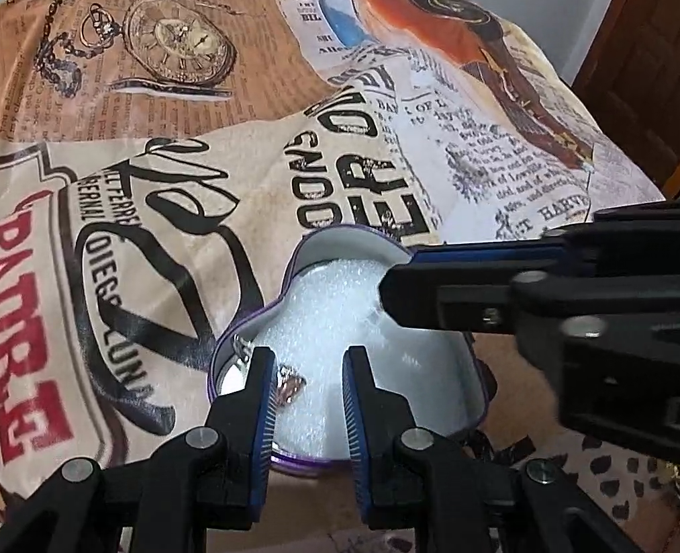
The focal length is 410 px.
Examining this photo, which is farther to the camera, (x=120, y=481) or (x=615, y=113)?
(x=615, y=113)

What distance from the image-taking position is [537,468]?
0.070m

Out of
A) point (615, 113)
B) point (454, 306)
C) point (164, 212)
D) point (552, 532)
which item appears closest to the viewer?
point (552, 532)

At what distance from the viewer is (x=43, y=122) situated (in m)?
0.271

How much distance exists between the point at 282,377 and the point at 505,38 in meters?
0.607

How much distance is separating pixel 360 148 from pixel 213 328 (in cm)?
14.3

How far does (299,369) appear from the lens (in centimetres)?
14.9

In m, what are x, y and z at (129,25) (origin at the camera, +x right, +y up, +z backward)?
(-0.208, 0.250, -0.316)

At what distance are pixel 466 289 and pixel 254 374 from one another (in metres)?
0.058

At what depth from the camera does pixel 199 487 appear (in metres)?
0.067

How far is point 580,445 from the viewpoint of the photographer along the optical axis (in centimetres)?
13.2

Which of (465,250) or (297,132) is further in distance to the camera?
(297,132)

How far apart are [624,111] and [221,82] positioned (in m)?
1.973

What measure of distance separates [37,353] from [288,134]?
0.212 m

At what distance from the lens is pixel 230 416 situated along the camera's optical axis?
8.7 centimetres

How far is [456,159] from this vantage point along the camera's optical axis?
0.262 m

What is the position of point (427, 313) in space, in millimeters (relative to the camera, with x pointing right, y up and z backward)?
(24, -10, -111)

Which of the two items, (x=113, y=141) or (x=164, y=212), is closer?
(x=164, y=212)

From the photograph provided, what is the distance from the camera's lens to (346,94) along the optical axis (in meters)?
0.281

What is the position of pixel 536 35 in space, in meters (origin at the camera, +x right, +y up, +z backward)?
(0.964, 1.130, -1.566)

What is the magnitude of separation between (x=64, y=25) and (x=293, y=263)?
13.90 inches

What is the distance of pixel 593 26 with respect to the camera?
151.6cm

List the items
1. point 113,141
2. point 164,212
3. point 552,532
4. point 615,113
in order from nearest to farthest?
point 552,532 < point 164,212 < point 113,141 < point 615,113
